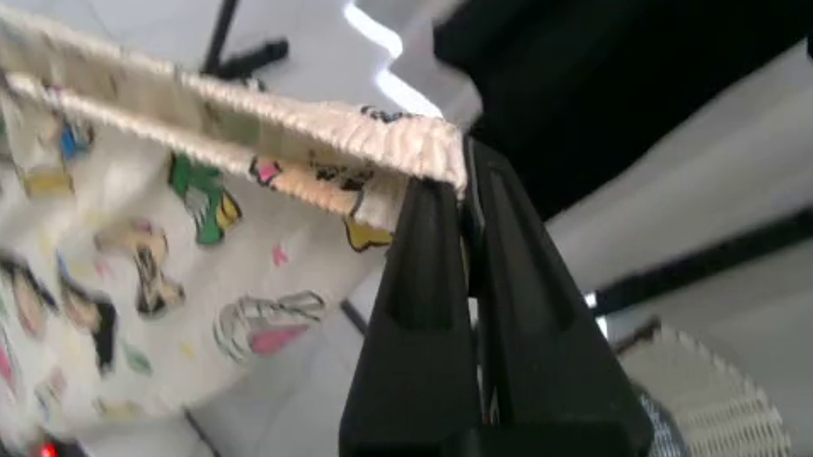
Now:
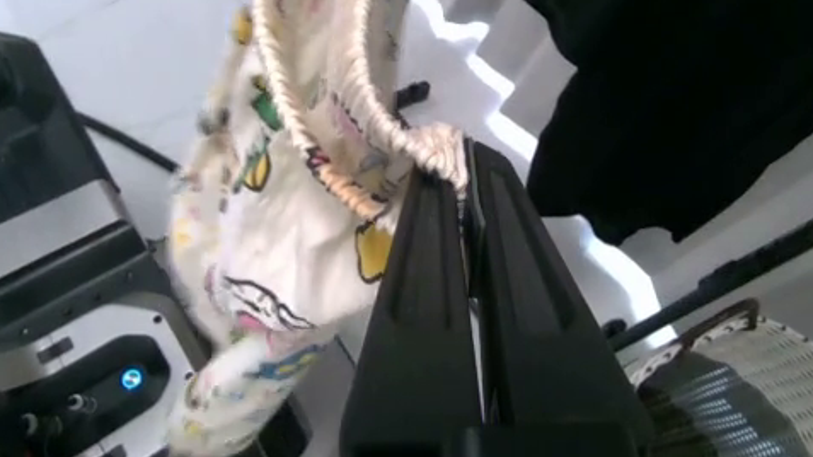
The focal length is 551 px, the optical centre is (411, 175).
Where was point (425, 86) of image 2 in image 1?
[282, 43]
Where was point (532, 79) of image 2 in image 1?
[412, 37]
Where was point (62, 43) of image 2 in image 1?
out of view
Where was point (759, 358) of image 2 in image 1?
[648, 361]
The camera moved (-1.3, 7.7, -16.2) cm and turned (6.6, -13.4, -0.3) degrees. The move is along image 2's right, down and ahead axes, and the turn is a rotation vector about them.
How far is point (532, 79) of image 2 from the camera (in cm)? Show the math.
Same point in image 1: (412, 37)
Lens distortion: small
Corrected for the turn = (412, 37) rotated by (-6.6, 13.4, 0.3) degrees = (543, 101)
Parallax in y = 101 − 79 = 22 px
Pixels from centre = 101 − 175 = -74 px
Depth = (focal length × move down − pixels from centre × move ahead) / parallax = (551 × 7.7 − (-74) × (-16.2)) / 22 = (4242.7 − 1198.8) / 22 = 3043.9 / 22 = 138.4 cm
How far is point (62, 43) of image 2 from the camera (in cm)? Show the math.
Same point in image 1: out of view, so can't triangulate
Depth by eye ≈ 115.2 cm
